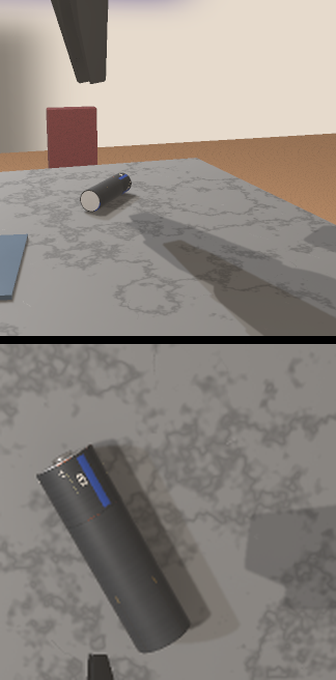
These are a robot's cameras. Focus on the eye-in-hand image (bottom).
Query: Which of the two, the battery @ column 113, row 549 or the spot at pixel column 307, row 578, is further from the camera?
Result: spot at pixel column 307, row 578
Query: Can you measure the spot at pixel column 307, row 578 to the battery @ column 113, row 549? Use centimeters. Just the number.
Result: 7.5
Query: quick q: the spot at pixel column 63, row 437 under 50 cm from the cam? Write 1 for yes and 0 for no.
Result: 1
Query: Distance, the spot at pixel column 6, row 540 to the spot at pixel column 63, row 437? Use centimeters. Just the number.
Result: 4.1
